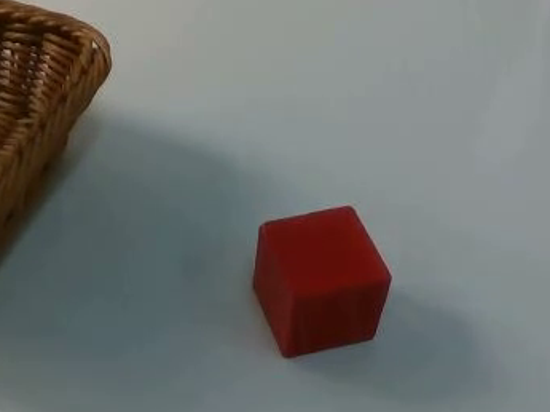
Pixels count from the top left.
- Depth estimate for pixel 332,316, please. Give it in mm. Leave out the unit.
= 467
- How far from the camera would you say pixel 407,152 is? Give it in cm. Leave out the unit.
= 60.0
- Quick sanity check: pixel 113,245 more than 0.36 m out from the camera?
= Yes.
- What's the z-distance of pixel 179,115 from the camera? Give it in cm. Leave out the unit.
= 60.8
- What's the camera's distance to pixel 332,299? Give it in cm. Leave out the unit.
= 45.5
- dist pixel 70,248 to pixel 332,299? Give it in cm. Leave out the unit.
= 15.4
